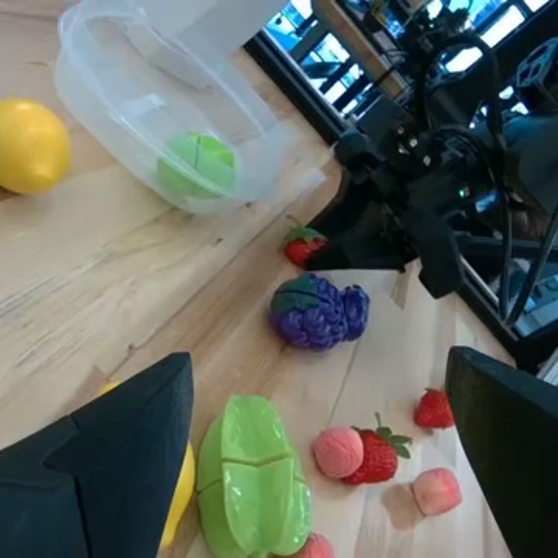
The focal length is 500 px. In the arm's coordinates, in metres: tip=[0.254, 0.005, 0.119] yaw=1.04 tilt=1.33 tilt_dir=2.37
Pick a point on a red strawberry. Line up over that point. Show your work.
Red strawberry: at (385, 444)
Going straight down, the gripper lands at: (28, 556)
Gap right in the picture ≈ 0.176 m
Gap up in the picture ≈ 0.107 m
Picture right, in the arm's axes = (cos(yaw), sin(yaw)) = (cos(1.04), sin(1.04)) = (0.506, 0.862)
Picture up, in the arm's axes = (-sin(yaw), cos(yaw)) = (-0.862, 0.506)
Move = gap right × picture right + gap up × picture up = 0.176 × (0.506, 0.862) + 0.107 × (-0.862, 0.506) = (-0.003, 0.206) m
New position = tip + move = (0.254, 0.005) + (-0.003, 0.206) = (0.251, 0.211) m
Distance to move = √((-0.003)² + 0.206²) = 0.206 m
Lined up to begin with (within 0.02 m)? 0.206 ≥ 0.02, so no
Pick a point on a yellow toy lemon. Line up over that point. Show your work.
Yellow toy lemon: at (20, 138)
Going straight down, the gripper lands at: (28, 556)
Gap right in the picture ≈ -0.084 m
Gap up in the picture ≈ 0.147 m
Picture right, in the arm's axes = (cos(yaw), sin(yaw)) = (cos(1.04), sin(1.04)) = (0.506, 0.862)
Picture up, in the arm's axes = (-sin(yaw), cos(yaw)) = (-0.862, 0.506)
Move = gap right × picture right + gap up × picture up = -0.084 × (0.506, 0.862) + 0.147 × (-0.862, 0.506) = (-0.169, 0.002) m
New position = tip + move = (0.254, 0.005) + (-0.169, 0.002) = (0.085, 0.007) m
Distance to move = √((-0.169)² + 0.002²) = 0.169 m
Lined up to begin with (within 0.02 m)? 0.169 ≥ 0.02, so no
